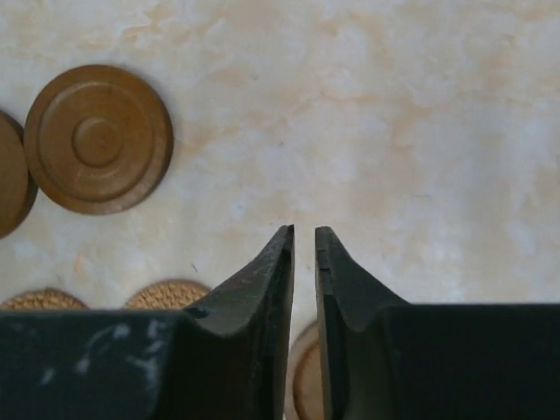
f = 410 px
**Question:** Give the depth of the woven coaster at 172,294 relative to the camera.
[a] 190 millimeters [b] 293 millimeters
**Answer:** b

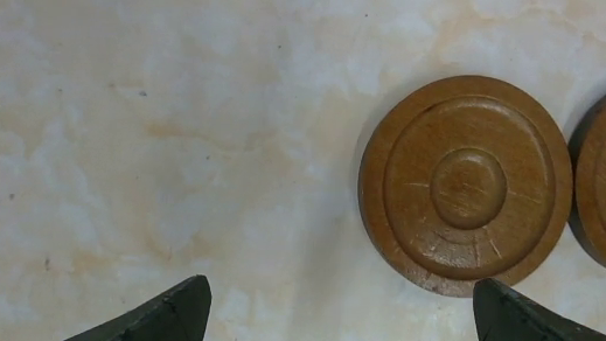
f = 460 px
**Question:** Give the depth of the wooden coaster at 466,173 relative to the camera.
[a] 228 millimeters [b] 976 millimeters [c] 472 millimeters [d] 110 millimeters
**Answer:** a

